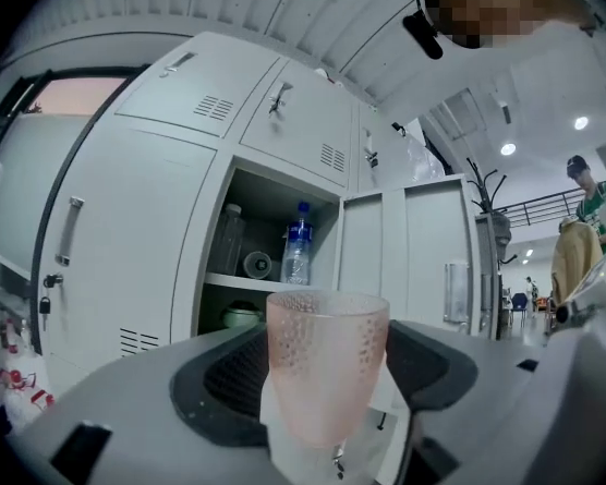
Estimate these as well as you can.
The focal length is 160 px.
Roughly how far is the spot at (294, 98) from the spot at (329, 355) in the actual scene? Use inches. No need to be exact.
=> About 21 in, straight-line.
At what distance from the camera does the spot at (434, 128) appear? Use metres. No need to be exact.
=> That's 2.65 m.
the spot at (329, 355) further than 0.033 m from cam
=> yes
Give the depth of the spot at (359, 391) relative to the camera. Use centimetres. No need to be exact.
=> The camera is 6 cm from the spot at (359, 391).
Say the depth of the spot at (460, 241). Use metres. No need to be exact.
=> Roughly 0.19 m.
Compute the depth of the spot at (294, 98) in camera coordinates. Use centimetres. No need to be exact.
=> I'd estimate 36 cm.
